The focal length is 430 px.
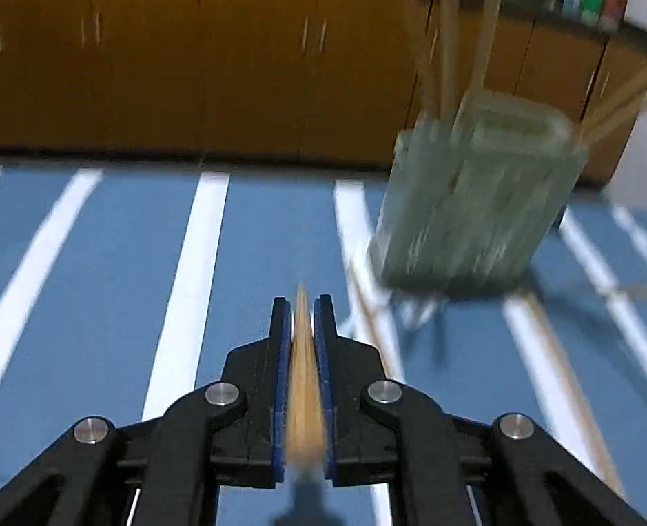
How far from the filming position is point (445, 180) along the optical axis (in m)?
0.255

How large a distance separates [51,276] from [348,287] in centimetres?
23.4

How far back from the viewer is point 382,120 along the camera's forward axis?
1.465 meters

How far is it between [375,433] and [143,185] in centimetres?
36.6

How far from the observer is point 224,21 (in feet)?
3.797

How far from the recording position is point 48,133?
1.342m

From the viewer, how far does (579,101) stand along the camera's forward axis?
4.728 ft

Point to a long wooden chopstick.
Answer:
[306, 396]

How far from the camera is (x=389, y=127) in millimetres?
1488

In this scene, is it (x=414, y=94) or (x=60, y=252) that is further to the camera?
(x=414, y=94)

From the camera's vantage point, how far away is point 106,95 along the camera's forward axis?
1.276 meters

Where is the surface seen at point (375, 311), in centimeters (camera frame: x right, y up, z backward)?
(3.8, -3.6, -31.5)

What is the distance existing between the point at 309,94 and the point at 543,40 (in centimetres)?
91.2

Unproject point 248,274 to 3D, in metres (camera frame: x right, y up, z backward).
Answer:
(-0.057, -0.009, -0.323)

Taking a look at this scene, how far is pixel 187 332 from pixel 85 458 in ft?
0.733

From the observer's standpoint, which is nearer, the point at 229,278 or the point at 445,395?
the point at 445,395

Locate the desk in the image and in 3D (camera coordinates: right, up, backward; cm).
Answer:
[62,307], at (-18.6, -3.8, -26.4)

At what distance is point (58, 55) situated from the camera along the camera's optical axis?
3.733 ft

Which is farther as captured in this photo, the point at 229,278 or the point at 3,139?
the point at 3,139
